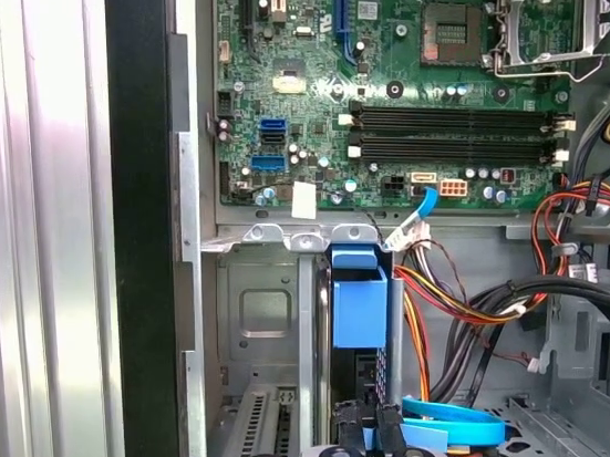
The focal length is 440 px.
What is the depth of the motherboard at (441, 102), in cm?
31.3
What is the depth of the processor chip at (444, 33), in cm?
31.6
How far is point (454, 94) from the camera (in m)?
0.306
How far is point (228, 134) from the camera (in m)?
0.296
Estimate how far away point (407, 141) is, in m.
0.306
